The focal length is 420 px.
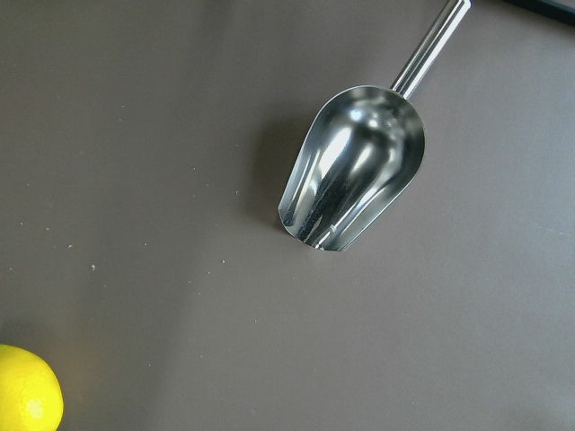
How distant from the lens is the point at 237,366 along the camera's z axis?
371 millimetres

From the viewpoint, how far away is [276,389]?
1.224ft

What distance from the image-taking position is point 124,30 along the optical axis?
368 millimetres

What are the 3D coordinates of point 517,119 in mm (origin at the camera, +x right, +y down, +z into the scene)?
(217, -89, 393)

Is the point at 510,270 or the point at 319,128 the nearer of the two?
the point at 319,128

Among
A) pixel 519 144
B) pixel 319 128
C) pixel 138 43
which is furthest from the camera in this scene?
pixel 519 144

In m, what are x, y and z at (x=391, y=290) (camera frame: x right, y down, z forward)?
(0.094, 0.070, 0.382)

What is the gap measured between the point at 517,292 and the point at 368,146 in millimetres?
199

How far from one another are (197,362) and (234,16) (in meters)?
0.312

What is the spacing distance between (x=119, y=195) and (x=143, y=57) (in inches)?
4.91

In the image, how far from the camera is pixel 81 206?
0.363 metres

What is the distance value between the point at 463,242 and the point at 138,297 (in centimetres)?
29.9

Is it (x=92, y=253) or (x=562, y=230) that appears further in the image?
(x=562, y=230)

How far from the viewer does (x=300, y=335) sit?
37.5 centimetres

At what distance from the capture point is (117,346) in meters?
0.364

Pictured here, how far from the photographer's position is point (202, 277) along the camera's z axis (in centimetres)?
37.0

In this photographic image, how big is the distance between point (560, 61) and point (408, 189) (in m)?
0.195

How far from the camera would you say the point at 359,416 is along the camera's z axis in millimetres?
378

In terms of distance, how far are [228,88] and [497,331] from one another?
33.5 centimetres

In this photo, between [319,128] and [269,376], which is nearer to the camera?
[319,128]

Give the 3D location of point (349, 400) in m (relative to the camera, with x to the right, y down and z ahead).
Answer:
(0.056, 0.169, 0.378)

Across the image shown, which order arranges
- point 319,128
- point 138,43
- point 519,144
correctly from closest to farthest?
point 319,128, point 138,43, point 519,144

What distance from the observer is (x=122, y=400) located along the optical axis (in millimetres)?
363
